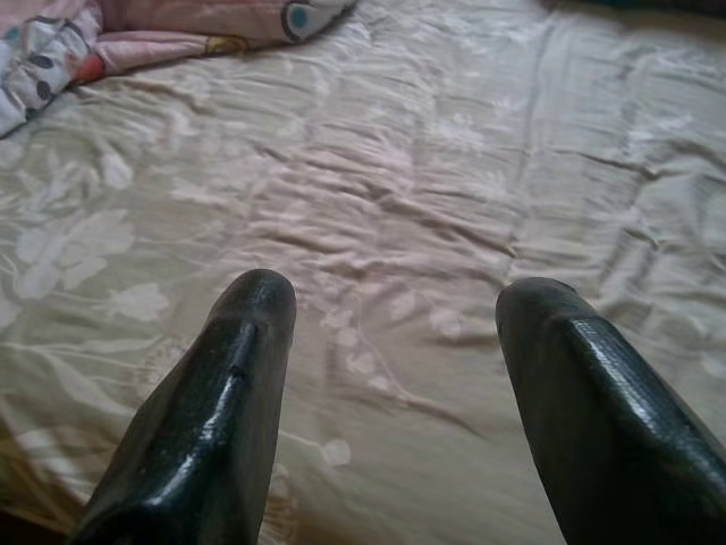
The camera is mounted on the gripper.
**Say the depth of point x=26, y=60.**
55.8 centimetres or so.

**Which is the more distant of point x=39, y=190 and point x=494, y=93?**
I think point x=494, y=93.

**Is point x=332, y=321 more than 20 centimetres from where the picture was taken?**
yes

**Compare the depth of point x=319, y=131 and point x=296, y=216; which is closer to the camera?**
Point x=296, y=216 is closer.

